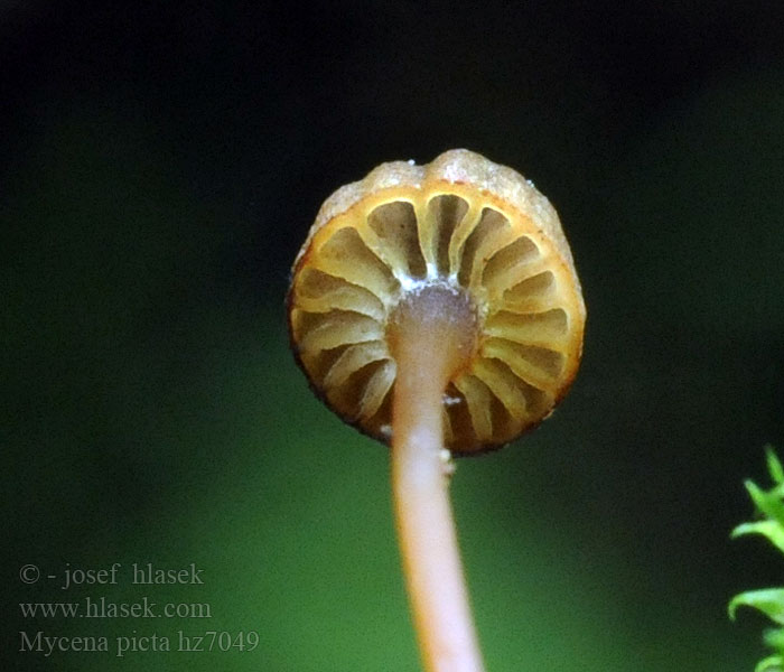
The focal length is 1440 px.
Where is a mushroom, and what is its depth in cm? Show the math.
Pixel: (436, 346)
Endpoints: (436, 158), (440, 669)
Apparent size = √((440 - 436)² + (669 - 158)²) = 511 px
Actual size ≈ 1.2 cm
Depth = focal length · actual size / apparent size = 1440 · 1.2 / 511 = 3.4 cm
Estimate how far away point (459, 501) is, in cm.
4.1
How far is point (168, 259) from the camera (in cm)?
4.2
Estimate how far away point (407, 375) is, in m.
0.034
